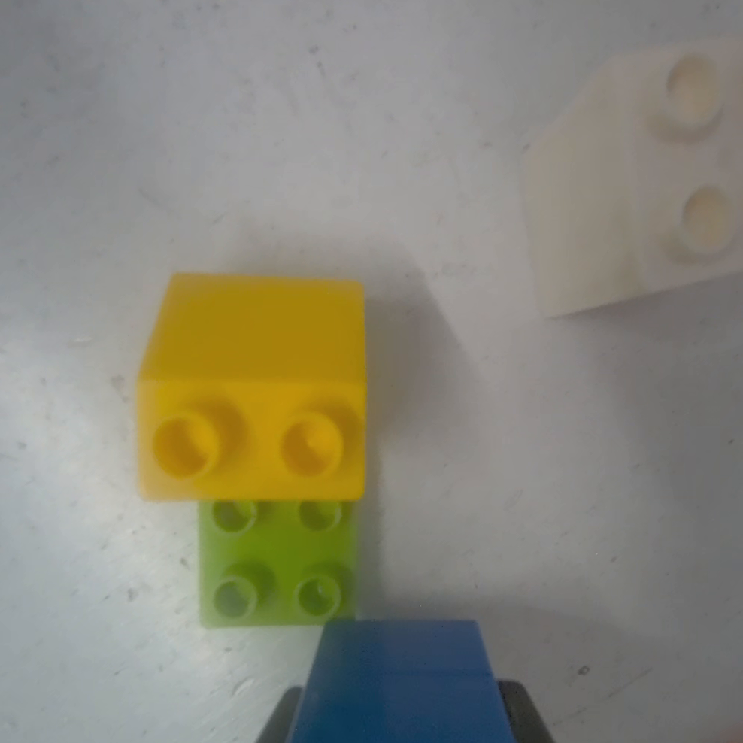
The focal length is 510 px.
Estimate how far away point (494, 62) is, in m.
0.10
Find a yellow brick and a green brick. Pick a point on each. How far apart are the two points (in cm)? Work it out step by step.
Yellow brick: at (253, 369), depth ≈ 7.6 cm
Green brick: at (277, 548), depth ≈ 9.6 cm
Offset across the image ≈ 3.0 cm
Depth offset = 9.6 - 7.6 = 2.0 cm
Distance = √(offset across the image² + depth offset²) = √(3.0² + 2.0²) = 3.6 cm
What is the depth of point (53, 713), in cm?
10.8
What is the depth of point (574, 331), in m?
0.11
